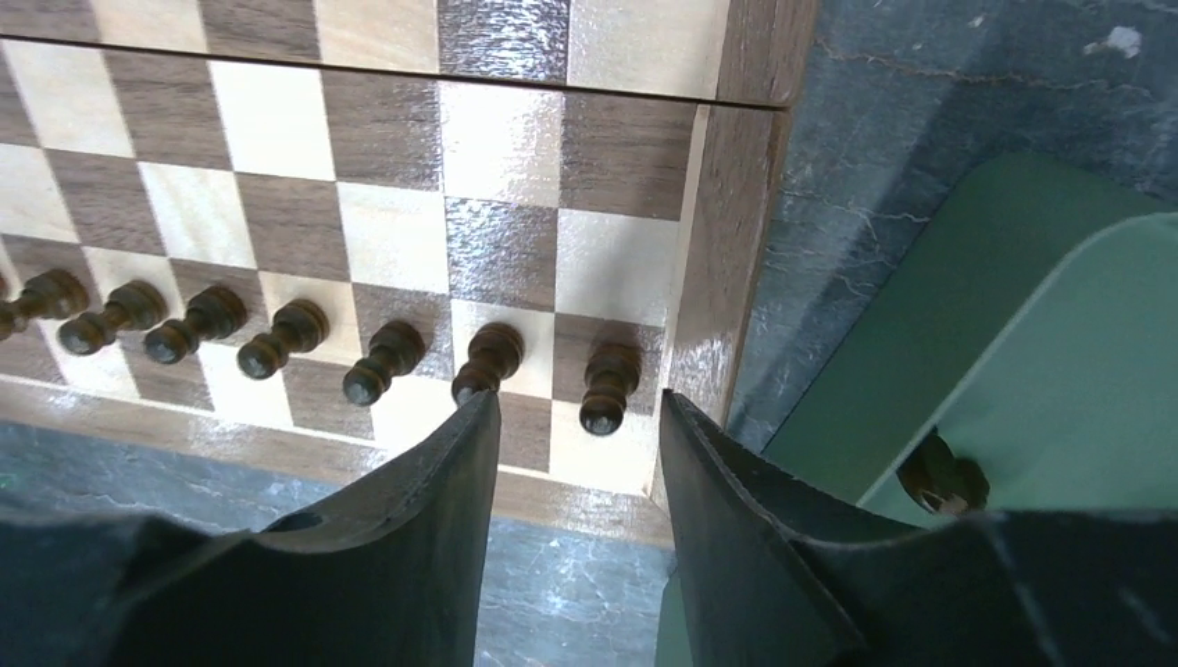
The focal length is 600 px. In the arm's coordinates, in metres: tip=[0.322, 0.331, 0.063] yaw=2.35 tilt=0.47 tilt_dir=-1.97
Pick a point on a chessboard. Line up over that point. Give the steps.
Chessboard: pixel (443, 204)
Going straight down, the gripper lands at: (581, 396)
Error right in the picture ≈ -0.040 m
Error up in the picture ≈ 0.044 m
Picture right, in the arm's axes = (cos(yaw), sin(yaw)) = (cos(2.35), sin(2.35)) = (-0.703, 0.711)
Picture up, in the arm's axes = (-sin(yaw), cos(yaw)) = (-0.711, -0.703)
Move = error right · picture right + error up · picture up = -0.040 · (-0.703, 0.711) + 0.044 · (-0.711, -0.703) = (-0.003, -0.059) m
Target = tip + move = (0.322, 0.331) + (-0.003, -0.059) = (0.319, 0.272) m
Distance to move = √((-0.003)² + (-0.059)²) = 0.059 m
Already lined up (within 0.02 m)? 0.059 ≥ 0.02, so no
